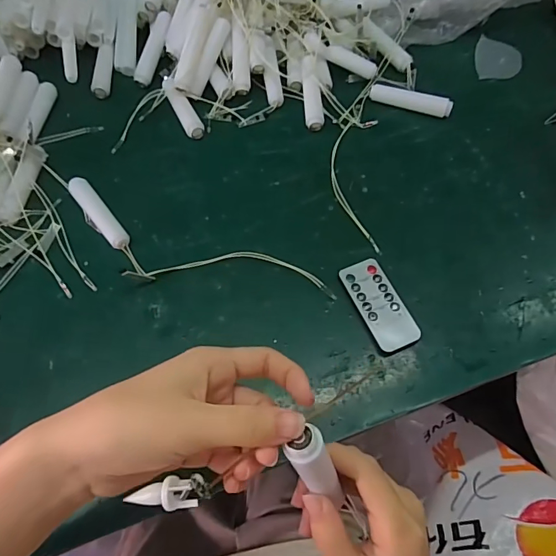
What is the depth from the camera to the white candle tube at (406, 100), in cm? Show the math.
Edges: (370, 91), (451, 110)
Actual size parallel to the image plane: about 9.3 cm
Apparent size = sqrt((451 - 370)^2 + (110 - 91)^2) = 83 px
Focal length: about 430 px
Distance from the camera = focal length * actual size / apparent size = 430 * 9.3 / 83 = 48.2 cm
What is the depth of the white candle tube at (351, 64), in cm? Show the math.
Edges: (325, 48), (376, 74)
Actual size parallel to the image plane: about 6.4 cm
Apparent size = sqrt((376 - 325)^2 + (74 - 48)^2) = 57 px
Distance from the camera = focal length * actual size / apparent size = 430 * 6.4 / 57 = 48.3 cm
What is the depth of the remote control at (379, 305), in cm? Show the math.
Edges: (356, 263), (404, 347)
Actual size parallel to the image plane: about 8.4 cm
Apparent size = sqrt((404 - 356)^2 + (347 - 263)^2) = 97 px
Distance from the camera = focal length * actual size / apparent size = 430 * 8.4 / 97 = 37.2 cm
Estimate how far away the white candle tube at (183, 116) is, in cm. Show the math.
Edges: (172, 88), (200, 139)
Actual size parallel to the image plane: about 6.3 cm
Apparent size = sqrt((200 - 172)^2 + (139 - 88)^2) = 58 px
Distance from the camera = focal length * actual size / apparent size = 430 * 6.3 / 58 = 46.7 cm
